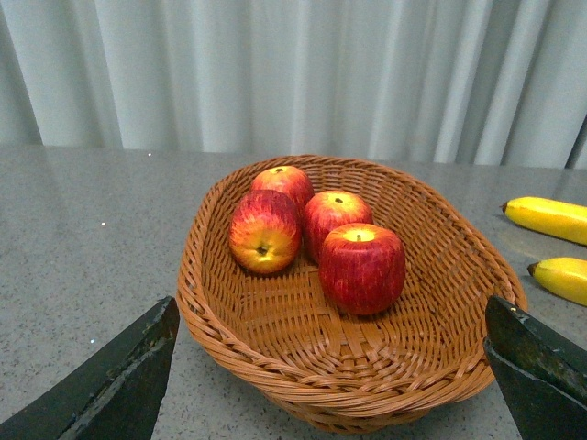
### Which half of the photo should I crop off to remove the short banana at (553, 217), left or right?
right

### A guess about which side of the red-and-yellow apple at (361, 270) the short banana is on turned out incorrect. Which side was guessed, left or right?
left

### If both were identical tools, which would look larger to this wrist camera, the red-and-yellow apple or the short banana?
the red-and-yellow apple

